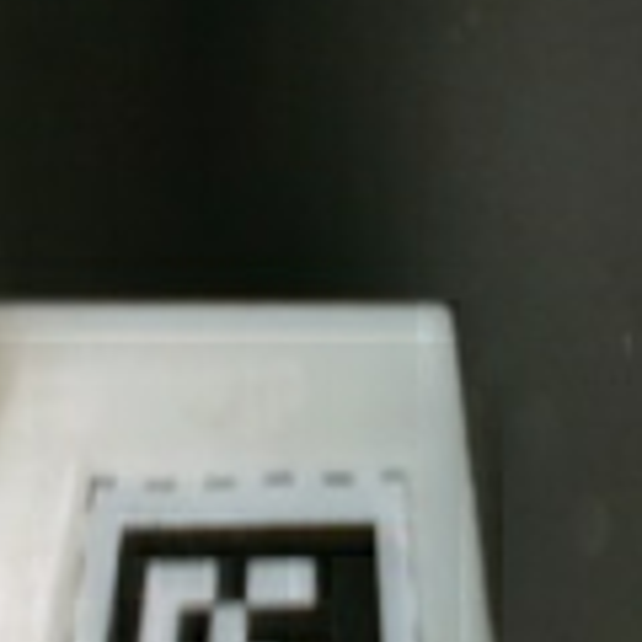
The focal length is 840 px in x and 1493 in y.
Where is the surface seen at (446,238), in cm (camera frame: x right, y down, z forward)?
(1.9, -0.7, 13.0)

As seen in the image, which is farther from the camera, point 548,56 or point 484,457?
point 484,457

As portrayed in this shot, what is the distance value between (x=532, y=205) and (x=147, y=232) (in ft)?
0.192

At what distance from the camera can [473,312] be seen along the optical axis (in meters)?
0.135

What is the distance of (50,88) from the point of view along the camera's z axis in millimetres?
121

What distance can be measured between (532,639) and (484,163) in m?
0.065

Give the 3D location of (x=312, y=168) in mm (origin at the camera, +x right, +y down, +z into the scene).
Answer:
(-1, -13, 125)

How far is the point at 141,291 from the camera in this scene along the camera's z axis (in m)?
0.133

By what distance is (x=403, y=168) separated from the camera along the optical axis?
126 mm

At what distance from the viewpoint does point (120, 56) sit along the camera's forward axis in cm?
11.9

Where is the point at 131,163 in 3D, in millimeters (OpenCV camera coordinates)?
(-28, -13, 125)

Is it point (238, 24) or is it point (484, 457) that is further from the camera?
point (484, 457)

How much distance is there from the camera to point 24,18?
117 millimetres

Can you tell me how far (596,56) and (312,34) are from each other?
1.56 inches

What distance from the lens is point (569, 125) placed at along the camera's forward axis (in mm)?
123

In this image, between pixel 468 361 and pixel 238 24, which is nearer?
pixel 238 24

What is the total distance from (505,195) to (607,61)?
0.018 meters

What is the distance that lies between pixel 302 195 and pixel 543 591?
0.068 metres

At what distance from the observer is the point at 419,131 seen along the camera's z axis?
0.123 meters

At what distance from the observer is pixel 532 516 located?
0.499ft

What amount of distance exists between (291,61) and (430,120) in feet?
0.068
